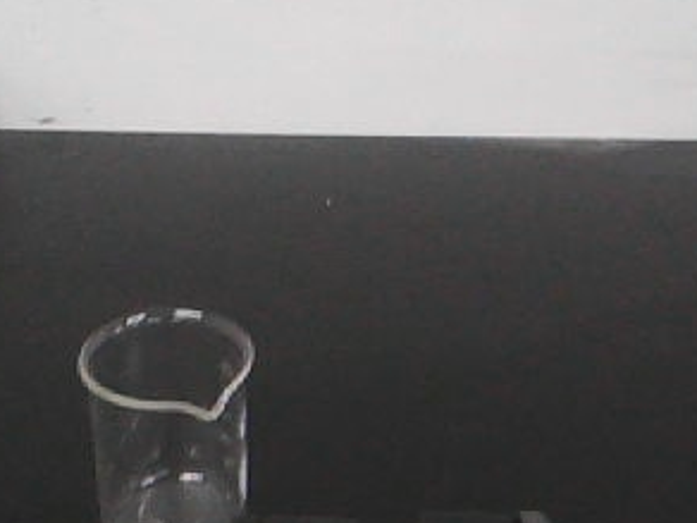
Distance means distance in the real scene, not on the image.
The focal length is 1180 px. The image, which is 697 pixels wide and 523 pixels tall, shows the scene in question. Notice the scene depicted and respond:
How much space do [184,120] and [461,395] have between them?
15.85 inches

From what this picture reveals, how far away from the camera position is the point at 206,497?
0.51m

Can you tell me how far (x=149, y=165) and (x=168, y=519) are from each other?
0.43 metres

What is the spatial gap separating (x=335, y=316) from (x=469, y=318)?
0.08m

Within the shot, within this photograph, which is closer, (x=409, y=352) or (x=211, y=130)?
(x=409, y=352)

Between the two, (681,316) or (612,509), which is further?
(681,316)

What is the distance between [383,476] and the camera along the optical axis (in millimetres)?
579

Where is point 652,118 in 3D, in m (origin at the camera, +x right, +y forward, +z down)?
(0.252, 0.972, -0.118)

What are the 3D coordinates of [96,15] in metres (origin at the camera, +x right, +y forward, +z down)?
(-0.189, 0.904, -0.186)

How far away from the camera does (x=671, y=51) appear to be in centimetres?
94.5

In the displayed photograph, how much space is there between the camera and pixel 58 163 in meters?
0.89

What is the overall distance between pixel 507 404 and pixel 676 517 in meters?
0.12

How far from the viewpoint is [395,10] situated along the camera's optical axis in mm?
914

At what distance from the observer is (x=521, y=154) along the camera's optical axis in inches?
36.92

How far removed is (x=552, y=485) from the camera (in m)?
0.58

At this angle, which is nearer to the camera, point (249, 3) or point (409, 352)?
point (409, 352)

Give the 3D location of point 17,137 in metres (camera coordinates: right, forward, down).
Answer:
(-0.255, 0.926, -0.096)

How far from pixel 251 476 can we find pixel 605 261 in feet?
1.07

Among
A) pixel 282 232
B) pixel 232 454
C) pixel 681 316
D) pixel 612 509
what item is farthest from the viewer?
pixel 282 232

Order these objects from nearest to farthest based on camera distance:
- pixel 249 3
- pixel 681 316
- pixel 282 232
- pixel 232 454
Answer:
1. pixel 232 454
2. pixel 681 316
3. pixel 282 232
4. pixel 249 3

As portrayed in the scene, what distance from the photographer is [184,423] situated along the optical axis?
0.48m

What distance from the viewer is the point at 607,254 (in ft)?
2.62

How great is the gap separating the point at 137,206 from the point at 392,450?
0.32m
